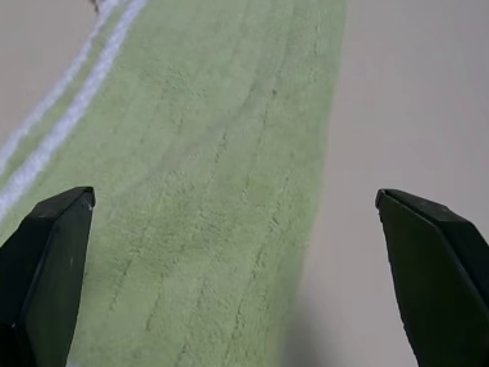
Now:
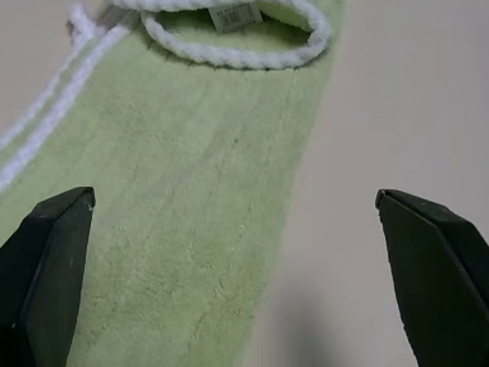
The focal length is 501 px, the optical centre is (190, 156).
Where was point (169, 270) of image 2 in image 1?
[226, 210]
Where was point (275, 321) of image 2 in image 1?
[327, 249]
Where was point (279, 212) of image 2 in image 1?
[319, 156]
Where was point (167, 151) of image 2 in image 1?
[208, 105]
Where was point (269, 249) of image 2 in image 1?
[314, 188]
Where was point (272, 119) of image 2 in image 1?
[302, 73]
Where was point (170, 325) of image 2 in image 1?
[234, 256]
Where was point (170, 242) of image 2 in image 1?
[224, 185]
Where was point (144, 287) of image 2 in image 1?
[205, 225]
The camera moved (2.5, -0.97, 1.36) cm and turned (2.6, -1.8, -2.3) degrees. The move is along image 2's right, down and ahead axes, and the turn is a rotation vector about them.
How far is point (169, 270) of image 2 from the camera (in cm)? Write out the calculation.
Same point in image 1: (226, 210)
Lens distortion: small
Without the rotation = (226, 210) rotated by (-2.6, 1.8, 2.3) degrees = (239, 235)
Shift in x = 239 − 169 = 70 px
Pixels from centre = 239 − 190 = 49 px
Depth = (focal length × move right − pixels from centre × move ahead) / shift = (501 × 2.5 − 49 × 1.36) / 70 = (1252.5 − 66.64) / 70 = 1185.86 / 70 = 16.9 cm
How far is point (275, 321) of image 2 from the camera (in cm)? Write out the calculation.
Same point in image 1: (327, 249)
Lens distortion: small
Without the rotation = (327, 249) rotated by (-2.6, 1.8, 2.3) degrees = (341, 280)
Shift in x = 341 − 275 = 66 px
Pixels from centre = 341 − 190 = 151 px
Depth = (focal length × move right − pixels from centre × move ahead) / shift = (501 × 2.5 − 151 × 1.36) / 66 = (1252.5 − 205.36) / 66 = 1047.14 / 66 = 15.9 cm
